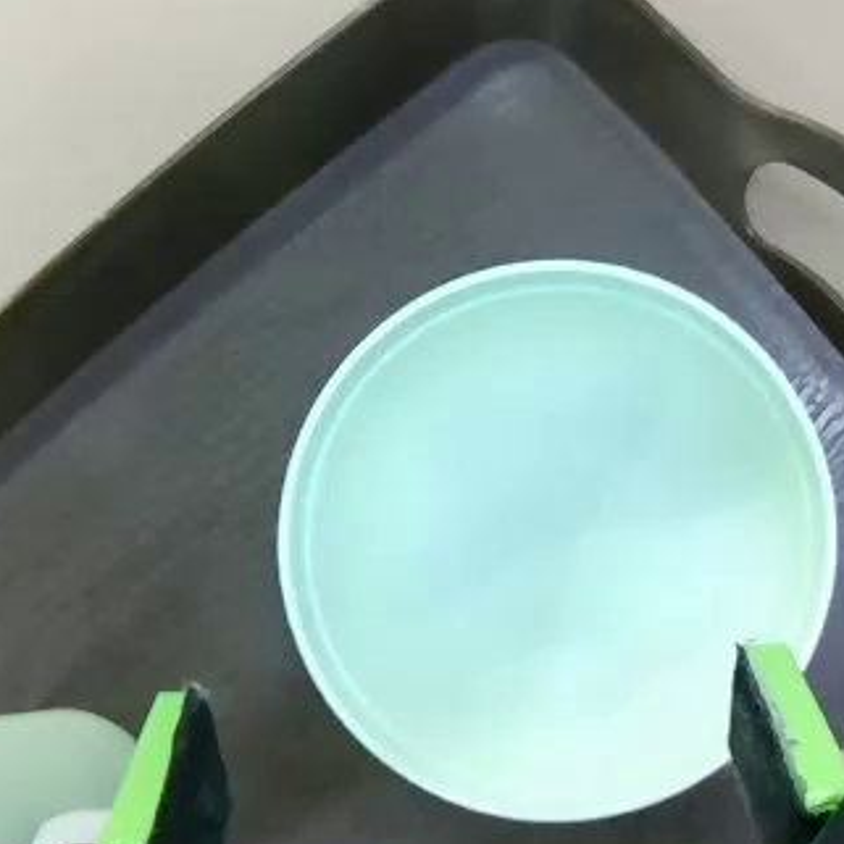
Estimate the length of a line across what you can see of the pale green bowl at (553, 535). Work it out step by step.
Physical span: about 11.4 cm
Edges: (376, 757), (729, 318)
Apparent span = sqrt((729 - 376)^2 + (757 - 318)^2) = 563 px
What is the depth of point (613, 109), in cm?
25.7
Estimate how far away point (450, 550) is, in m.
0.23
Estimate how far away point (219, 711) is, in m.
0.25
